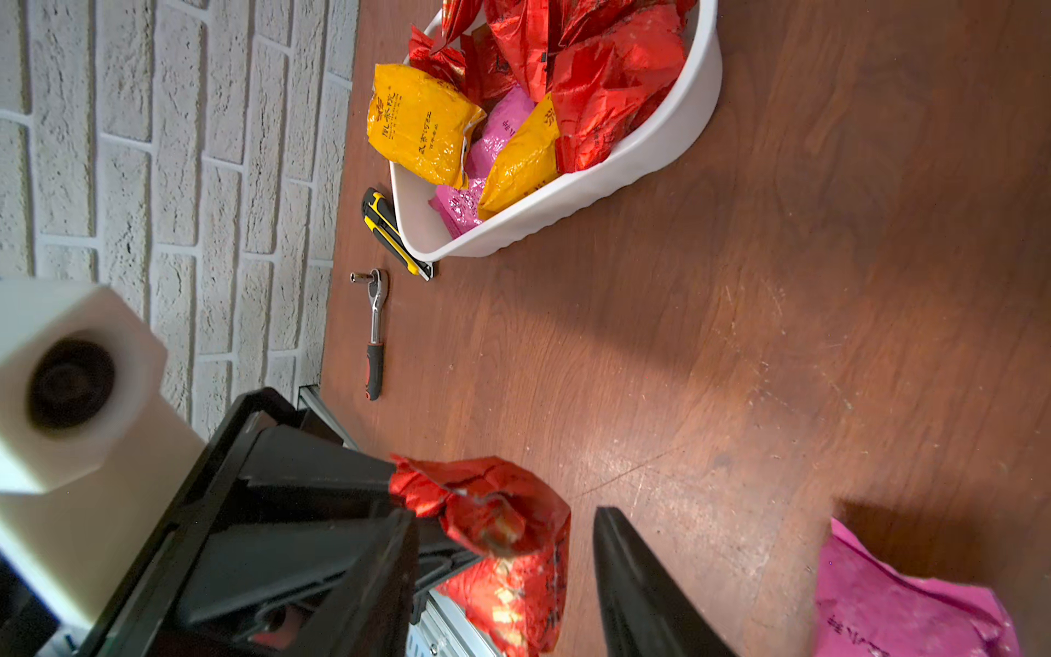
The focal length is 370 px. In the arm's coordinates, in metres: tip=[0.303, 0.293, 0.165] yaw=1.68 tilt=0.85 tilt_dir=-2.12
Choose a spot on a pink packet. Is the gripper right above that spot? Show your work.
Pink packet: pixel (881, 612)
Spot straight below the gripper: (695, 423)
Offset right in the image ≈ 0.073 m
Offset up in the image ≈ -0.047 m
Image right, in the arm's axes = (cos(yaw), sin(yaw)) = (cos(1.68), sin(1.68)) = (-0.109, 0.994)
Image up, in the arm's axes = (-sin(yaw), cos(yaw)) = (-0.994, -0.109)
Move = offset right × image right + offset up × image up = 0.073 × (-0.109, 0.994) + (-0.047) × (-0.994, -0.109) = (0.039, 0.078) m
Target = tip + move = (0.303, 0.293) + (0.039, 0.078) = (0.342, 0.371) m
Length of the move = √(0.039² + 0.078²) = 0.087 m
Lined up (within 0.02 m)? 0.087 ≥ 0.02, so no
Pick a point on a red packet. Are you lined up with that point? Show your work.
Red packet: pixel (614, 78)
Spot straight below the gripper: (695, 423)
Offset right in the image ≈ -0.009 m
Offset up in the image ≈ 0.150 m
Image right, in the arm's axes = (cos(yaw), sin(yaw)) = (cos(1.68), sin(1.68)) = (-0.109, 0.994)
Image up, in the arm's axes = (-sin(yaw), cos(yaw)) = (-0.994, -0.109)
Move = offset right × image right + offset up × image up = -0.009 × (-0.109, 0.994) + 0.150 × (-0.994, -0.109) = (-0.148, -0.025) m
Target = tip + move = (0.303, 0.293) + (-0.148, -0.025) = (0.155, 0.268) m
Length of the move = √((-0.148)² + (-0.025)²) = 0.150 m
Lined up (within 0.02 m)? 0.150 ≥ 0.02, so no
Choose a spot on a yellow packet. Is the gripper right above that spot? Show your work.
Yellow packet: pixel (425, 117)
Spot straight below the gripper: (695, 423)
Offset right in the image ≈ -0.155 m
Offset up in the image ≈ 0.188 m
Image right, in the arm's axes = (cos(yaw), sin(yaw)) = (cos(1.68), sin(1.68)) = (-0.109, 0.994)
Image up, in the arm's axes = (-sin(yaw), cos(yaw)) = (-0.994, -0.109)
Move = offset right × image right + offset up × image up = -0.155 × (-0.109, 0.994) + 0.188 × (-0.994, -0.109) = (-0.170, -0.175) m
Target = tip + move = (0.303, 0.293) + (-0.170, -0.175) = (0.133, 0.118) m
Length of the move = √((-0.170)² + (-0.175)²) = 0.244 m
Lined up (within 0.02 m)? 0.244 ≥ 0.02, so no
